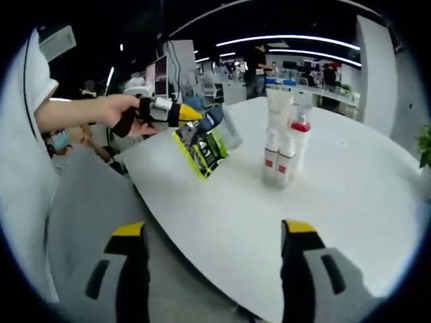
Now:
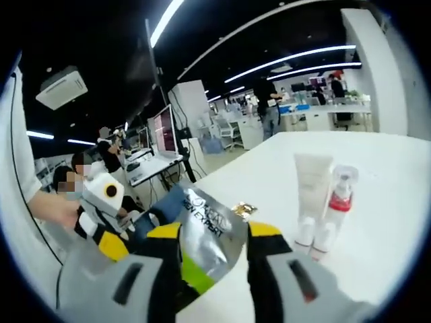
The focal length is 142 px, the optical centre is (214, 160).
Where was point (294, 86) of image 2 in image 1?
[286, 63]
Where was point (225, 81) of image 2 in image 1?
[216, 45]
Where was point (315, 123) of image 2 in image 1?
[298, 99]
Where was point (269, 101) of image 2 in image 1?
[257, 70]
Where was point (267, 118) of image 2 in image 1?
[252, 85]
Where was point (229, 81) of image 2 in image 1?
[220, 45]
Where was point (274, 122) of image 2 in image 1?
[258, 90]
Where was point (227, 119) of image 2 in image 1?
[213, 79]
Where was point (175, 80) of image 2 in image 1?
[167, 37]
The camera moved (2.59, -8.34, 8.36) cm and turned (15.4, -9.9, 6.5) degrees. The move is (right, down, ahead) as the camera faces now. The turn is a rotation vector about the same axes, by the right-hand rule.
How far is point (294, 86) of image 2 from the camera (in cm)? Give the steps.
Same point in image 1: (286, 63)
Lens distortion: too large to triangulate
Estimated depth ~ 377.6 cm
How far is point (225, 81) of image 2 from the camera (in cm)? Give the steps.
Same point in image 1: (216, 45)
Lens distortion: too large to triangulate
Estimated depth ~ 466.5 cm
